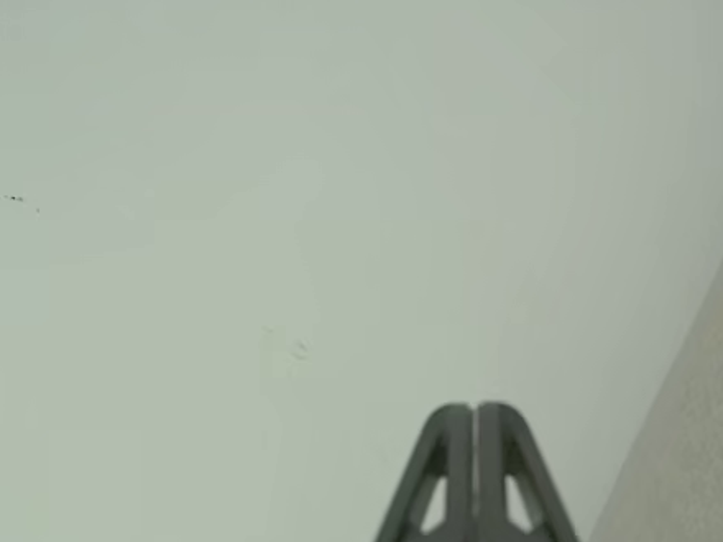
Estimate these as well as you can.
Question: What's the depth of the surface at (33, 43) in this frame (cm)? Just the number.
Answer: 63.8

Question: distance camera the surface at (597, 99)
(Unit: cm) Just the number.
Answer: 57.3

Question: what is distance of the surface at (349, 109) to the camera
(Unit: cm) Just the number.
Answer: 61.4

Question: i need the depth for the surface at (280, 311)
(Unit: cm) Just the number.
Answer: 70.9

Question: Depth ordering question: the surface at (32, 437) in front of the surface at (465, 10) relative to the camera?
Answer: No.

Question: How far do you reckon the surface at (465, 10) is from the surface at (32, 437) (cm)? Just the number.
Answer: 57.3

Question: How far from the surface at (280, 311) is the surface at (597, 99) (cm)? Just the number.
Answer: 31.4

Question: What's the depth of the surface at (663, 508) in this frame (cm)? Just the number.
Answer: 39.0

